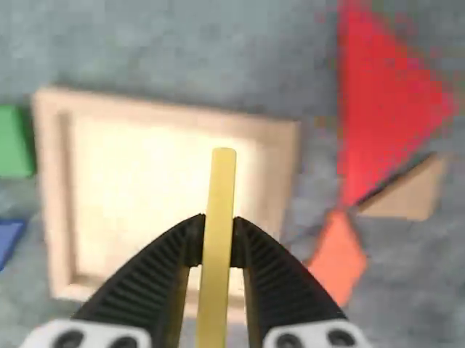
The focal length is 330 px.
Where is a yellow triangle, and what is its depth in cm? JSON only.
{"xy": [409, 199], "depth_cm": 16.3}
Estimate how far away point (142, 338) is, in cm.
7.3
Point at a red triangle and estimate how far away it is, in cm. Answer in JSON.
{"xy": [394, 103], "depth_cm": 15.1}
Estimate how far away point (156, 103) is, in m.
0.156
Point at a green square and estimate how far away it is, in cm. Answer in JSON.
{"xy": [17, 146], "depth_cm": 16.4}
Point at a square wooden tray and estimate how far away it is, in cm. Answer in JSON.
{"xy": [125, 162], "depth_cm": 17.1}
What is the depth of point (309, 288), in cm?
9.1
